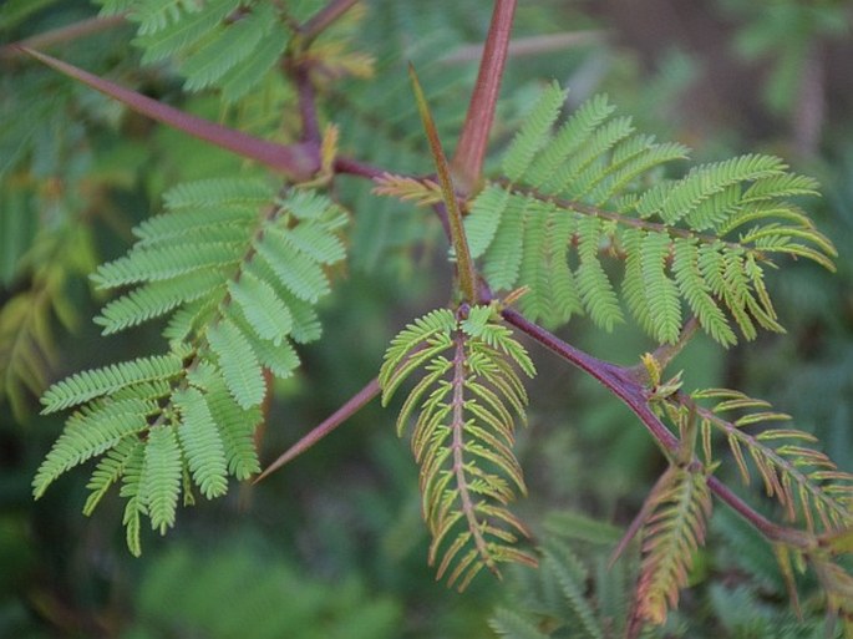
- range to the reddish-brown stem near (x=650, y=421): 17 cm
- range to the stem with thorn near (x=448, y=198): 17 cm
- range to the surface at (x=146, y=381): 19 cm
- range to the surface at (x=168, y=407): 19 cm
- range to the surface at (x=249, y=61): 21 cm
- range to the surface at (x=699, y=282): 18 cm
